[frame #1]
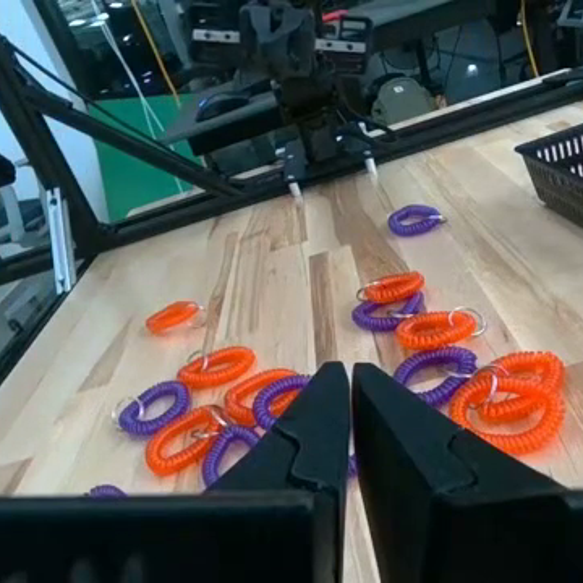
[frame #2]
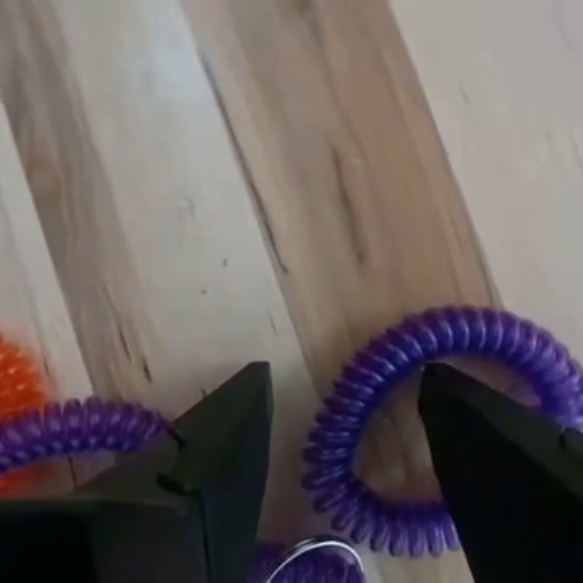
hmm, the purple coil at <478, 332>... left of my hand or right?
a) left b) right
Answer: b)
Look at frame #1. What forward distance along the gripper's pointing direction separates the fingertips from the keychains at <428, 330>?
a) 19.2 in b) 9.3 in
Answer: b)
